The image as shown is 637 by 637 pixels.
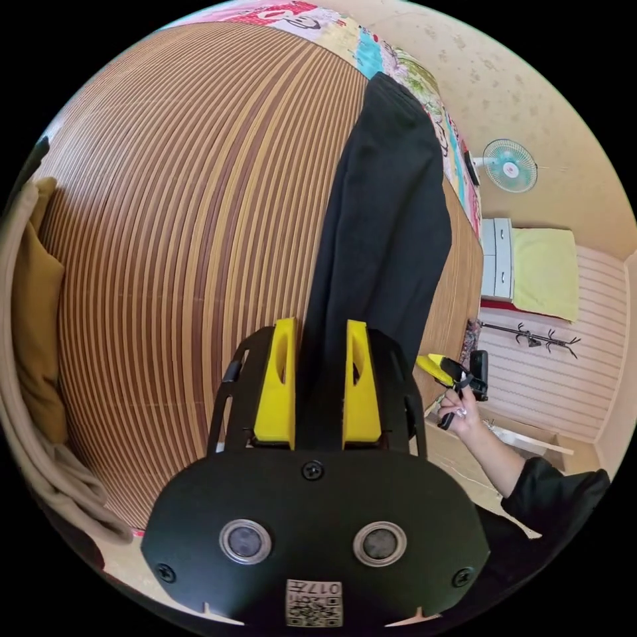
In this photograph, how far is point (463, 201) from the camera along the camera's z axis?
71.6 cm

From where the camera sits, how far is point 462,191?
0.70 meters

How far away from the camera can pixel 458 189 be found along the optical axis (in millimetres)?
661

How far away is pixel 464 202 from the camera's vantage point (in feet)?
2.37

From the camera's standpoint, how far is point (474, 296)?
0.95m

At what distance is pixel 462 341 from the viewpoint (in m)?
0.89

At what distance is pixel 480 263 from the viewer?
0.99 m
